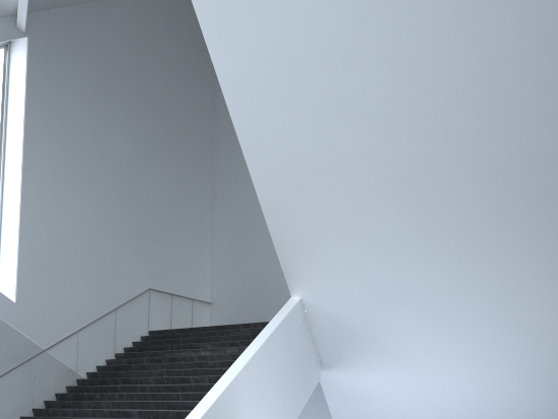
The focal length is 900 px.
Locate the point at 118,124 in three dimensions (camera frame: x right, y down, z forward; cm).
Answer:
(-404, -214, 2260)

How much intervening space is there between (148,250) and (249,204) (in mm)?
3795

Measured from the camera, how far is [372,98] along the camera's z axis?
1241 cm

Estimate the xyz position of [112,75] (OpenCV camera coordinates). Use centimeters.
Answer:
(-418, -334, 2258)

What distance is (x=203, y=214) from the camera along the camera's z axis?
86.2 feet

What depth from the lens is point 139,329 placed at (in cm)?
2258

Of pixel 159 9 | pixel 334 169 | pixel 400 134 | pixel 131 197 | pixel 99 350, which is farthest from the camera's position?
pixel 159 9

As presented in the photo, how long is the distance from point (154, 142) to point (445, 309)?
11639 millimetres

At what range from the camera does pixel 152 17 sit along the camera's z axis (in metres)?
24.7

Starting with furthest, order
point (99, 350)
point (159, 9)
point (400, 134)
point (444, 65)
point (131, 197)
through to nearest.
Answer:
point (159, 9)
point (131, 197)
point (99, 350)
point (400, 134)
point (444, 65)

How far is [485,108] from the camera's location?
37.4ft

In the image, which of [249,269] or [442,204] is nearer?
[442,204]

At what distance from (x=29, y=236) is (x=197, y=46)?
32.7 ft

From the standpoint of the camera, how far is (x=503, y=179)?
39.5ft

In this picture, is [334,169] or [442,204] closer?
[442,204]

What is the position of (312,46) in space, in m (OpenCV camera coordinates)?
(0.44, -2.18, 12.38)

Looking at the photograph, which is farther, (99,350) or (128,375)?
(99,350)

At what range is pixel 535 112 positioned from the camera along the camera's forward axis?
1099cm

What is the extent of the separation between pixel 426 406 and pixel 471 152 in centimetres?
701

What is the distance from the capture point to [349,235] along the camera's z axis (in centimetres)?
1494

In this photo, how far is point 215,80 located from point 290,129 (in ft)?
46.7

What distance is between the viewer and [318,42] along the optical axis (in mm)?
12268

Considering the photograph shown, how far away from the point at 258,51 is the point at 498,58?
12.1ft
